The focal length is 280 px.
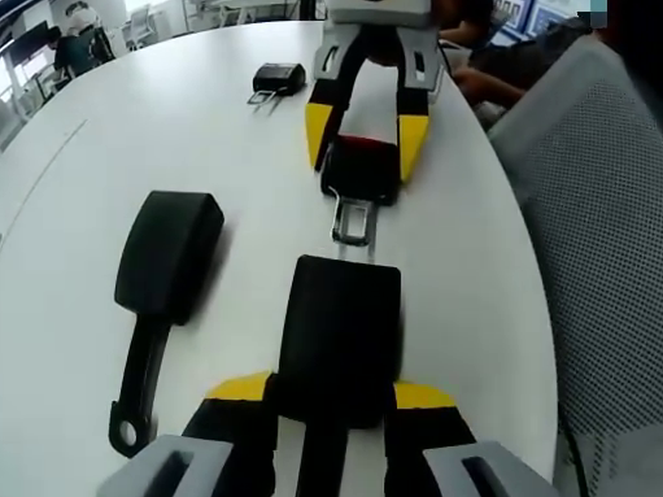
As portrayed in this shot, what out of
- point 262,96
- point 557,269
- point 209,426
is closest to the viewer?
point 209,426

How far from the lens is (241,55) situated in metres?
0.331

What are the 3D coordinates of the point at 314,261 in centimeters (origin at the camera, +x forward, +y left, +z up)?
(12.6, 0.8, -0.6)

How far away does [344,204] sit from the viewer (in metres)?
0.174

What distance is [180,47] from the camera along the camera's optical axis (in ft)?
1.315

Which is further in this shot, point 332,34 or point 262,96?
point 262,96

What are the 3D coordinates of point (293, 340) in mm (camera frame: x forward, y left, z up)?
(100, 14, -35)

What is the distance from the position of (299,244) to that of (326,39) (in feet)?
0.549

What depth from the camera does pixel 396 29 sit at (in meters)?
0.160

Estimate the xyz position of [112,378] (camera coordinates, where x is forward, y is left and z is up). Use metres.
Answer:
(0.108, 0.127, -0.076)

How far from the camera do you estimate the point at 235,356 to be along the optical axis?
12.4 centimetres

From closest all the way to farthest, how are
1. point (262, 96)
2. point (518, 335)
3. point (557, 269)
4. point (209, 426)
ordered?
point (209, 426)
point (518, 335)
point (557, 269)
point (262, 96)

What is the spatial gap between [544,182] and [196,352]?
29.9 centimetres

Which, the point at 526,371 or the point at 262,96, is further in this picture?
the point at 262,96

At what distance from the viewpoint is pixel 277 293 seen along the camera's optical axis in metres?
0.143

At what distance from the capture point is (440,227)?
0.169m

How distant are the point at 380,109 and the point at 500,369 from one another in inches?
9.41

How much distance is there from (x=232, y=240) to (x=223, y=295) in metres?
0.035

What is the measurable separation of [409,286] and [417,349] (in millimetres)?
36

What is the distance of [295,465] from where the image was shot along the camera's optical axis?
0.320ft

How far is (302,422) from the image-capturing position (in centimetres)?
10.9

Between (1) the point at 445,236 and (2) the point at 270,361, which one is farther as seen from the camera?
(1) the point at 445,236

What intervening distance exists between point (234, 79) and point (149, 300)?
0.938 ft
